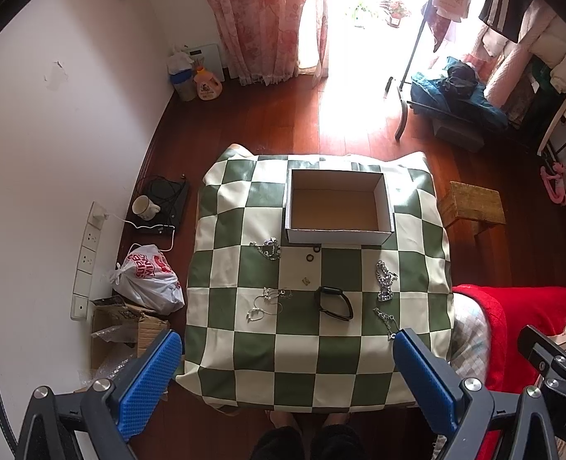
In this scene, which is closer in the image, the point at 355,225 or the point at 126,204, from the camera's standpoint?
the point at 355,225

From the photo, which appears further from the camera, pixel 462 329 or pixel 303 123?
pixel 303 123

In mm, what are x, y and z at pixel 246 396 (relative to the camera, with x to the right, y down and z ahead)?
(-72, 318, 413)

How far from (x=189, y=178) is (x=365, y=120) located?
93.4cm

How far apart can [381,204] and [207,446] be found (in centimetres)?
104.1

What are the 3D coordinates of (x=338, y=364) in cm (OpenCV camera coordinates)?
(9.9, 23.7, 40.0)

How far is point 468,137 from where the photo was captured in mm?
1043

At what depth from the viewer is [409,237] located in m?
0.461

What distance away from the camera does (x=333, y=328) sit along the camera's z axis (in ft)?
1.353

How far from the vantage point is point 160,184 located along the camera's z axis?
1.104 meters

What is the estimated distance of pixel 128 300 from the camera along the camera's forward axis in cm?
81.4

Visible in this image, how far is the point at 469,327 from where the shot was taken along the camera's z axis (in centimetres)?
42.1

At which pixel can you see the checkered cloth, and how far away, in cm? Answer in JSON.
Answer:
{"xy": [318, 372], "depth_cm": 40.5}

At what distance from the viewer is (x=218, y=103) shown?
1318mm

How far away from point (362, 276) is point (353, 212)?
0.126 meters

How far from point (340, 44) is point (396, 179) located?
64.04 inches

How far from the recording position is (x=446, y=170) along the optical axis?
3.545ft

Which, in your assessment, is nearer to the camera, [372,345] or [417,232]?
[372,345]
